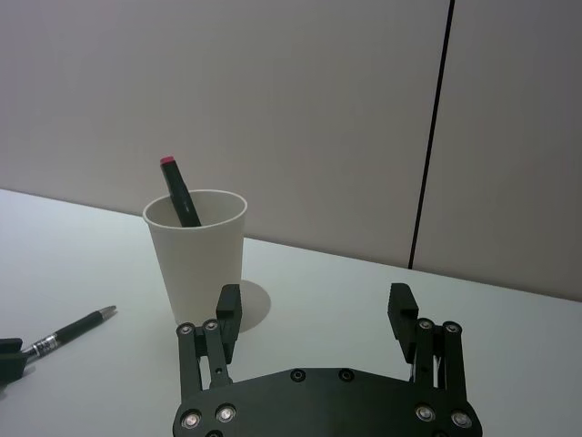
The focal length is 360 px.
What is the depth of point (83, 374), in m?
0.28
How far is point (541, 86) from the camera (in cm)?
32.6
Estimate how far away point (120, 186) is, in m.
0.57
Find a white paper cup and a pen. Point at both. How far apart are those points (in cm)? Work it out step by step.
White paper cup: pixel (198, 259), depth ≈ 28.5 cm
Pen: pixel (77, 328), depth ≈ 32.3 cm
Difference across the image ≈ 13.9 cm
Depth difference = 32.3 - 28.5 = 3.8 cm
Distance = √(difference across the image² + depth difference²) = √(13.9² + 3.8²) = 14.4 cm
